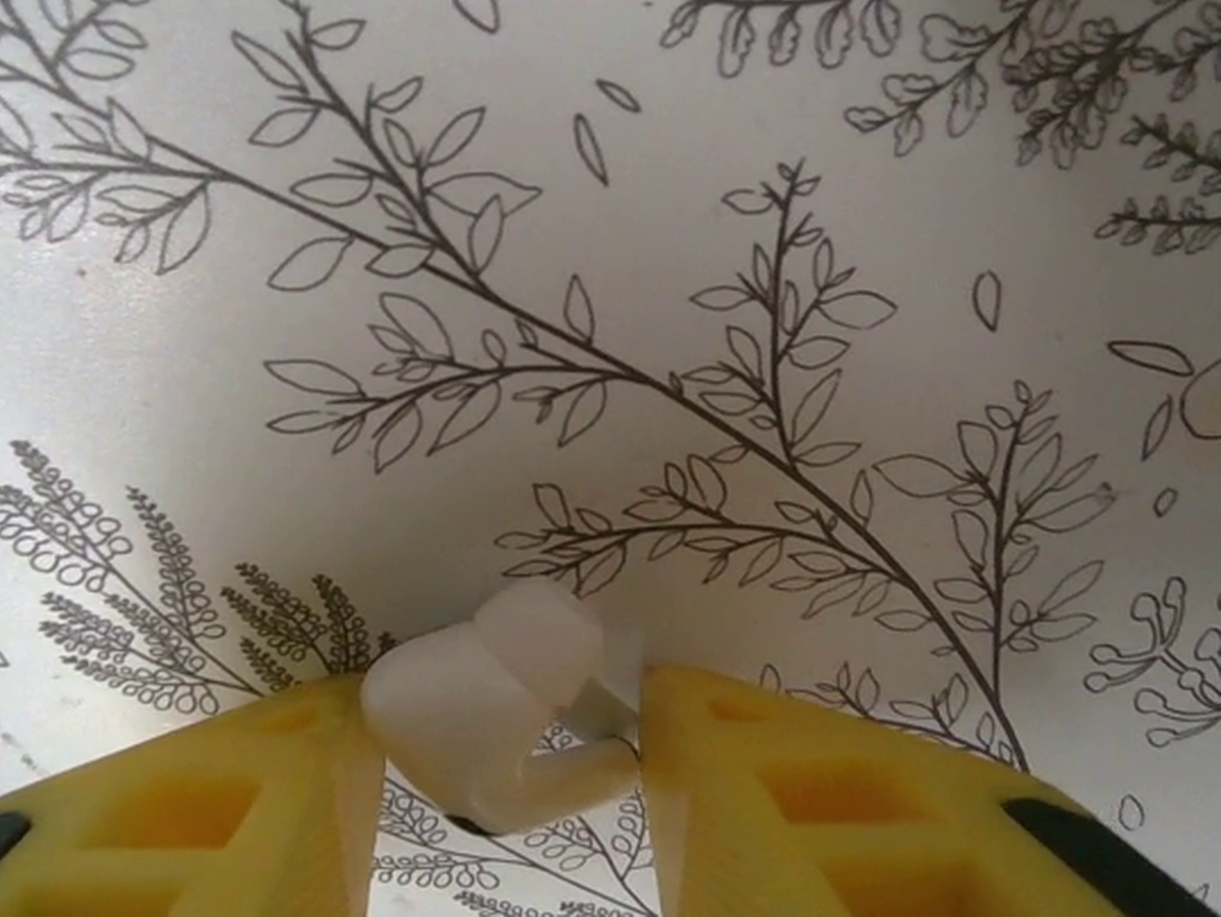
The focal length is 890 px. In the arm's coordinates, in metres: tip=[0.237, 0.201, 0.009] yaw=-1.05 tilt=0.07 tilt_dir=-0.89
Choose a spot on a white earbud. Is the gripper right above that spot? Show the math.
White earbud: at (461, 702)
Where the gripper would land: (512, 709)
Gap right in the image: about -0.006 m
Gap up in the image: about 0.014 m
Image right, in the arm's axes = (cos(yaw), sin(yaw)) = (cos(-1.05), sin(-1.05)) = (0.498, -0.867)
Image up, in the arm's axes = (-sin(yaw), cos(yaw)) = (0.867, 0.498)
Move = gap right * image right + gap up * image up = -0.006 * (0.498, -0.867) + 0.014 * (0.867, 0.498) = (0.009, 0.012) m
Goal = tip + move = (0.237, 0.201) + (0.009, 0.012) = (0.246, 0.213) m
Length of the move = sqrt(0.009^2 + 0.012^2) = 0.015 m
Lined up (within 0.02 m)? 0.015 < 0.02, so yes
